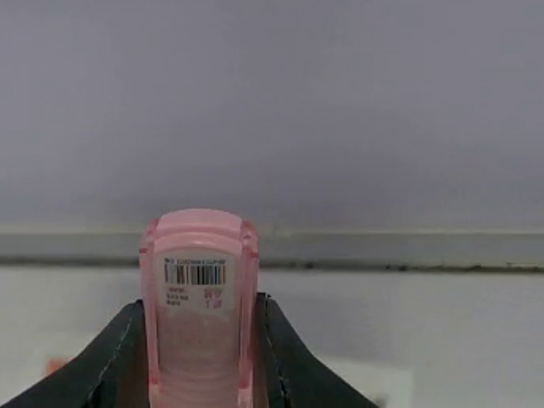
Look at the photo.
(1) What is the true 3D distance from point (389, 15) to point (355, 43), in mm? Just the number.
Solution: 24
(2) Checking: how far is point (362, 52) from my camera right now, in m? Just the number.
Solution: 0.323
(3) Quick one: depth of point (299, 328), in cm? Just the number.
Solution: 42.0
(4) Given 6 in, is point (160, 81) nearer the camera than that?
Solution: no
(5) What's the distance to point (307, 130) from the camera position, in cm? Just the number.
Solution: 37.8
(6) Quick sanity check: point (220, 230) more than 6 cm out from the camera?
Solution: yes
